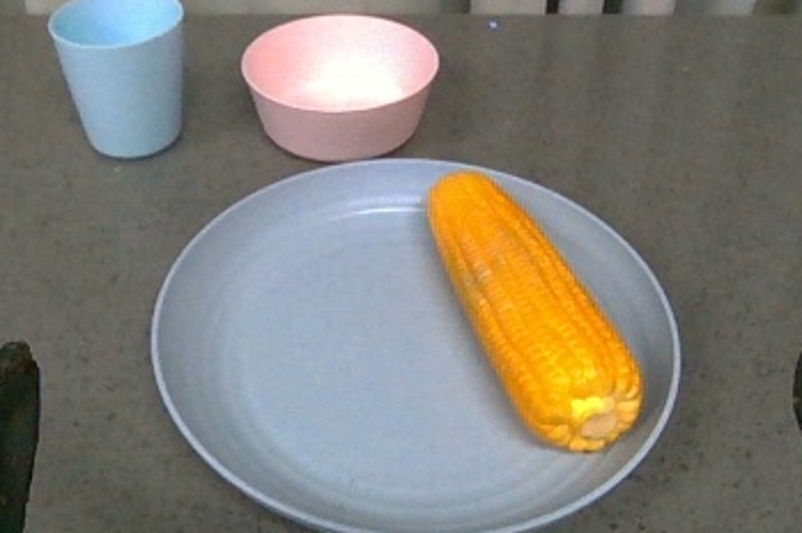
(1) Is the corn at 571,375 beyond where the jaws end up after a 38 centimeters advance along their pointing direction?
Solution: No
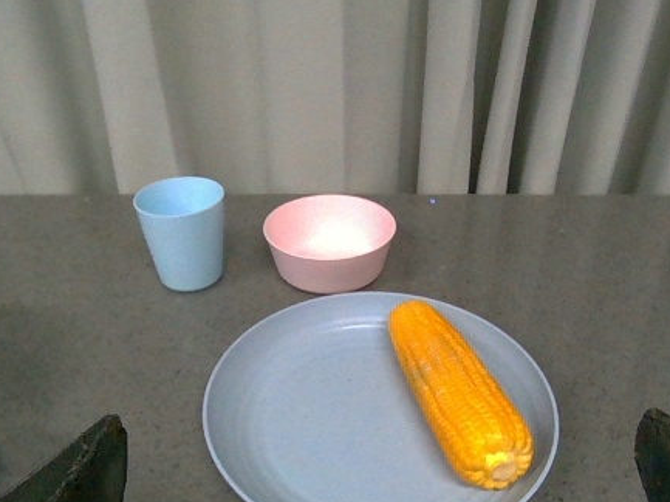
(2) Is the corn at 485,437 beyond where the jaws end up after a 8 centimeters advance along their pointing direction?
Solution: Yes
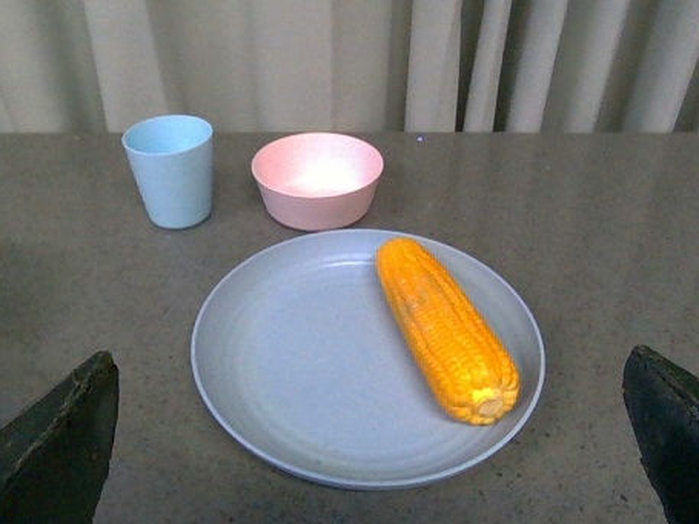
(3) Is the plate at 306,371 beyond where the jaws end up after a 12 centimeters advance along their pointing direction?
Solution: Yes
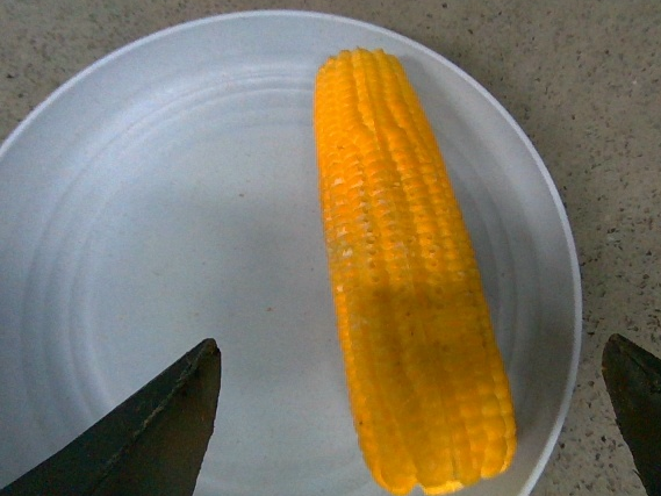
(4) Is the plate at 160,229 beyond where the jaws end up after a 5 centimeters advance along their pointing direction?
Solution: Yes
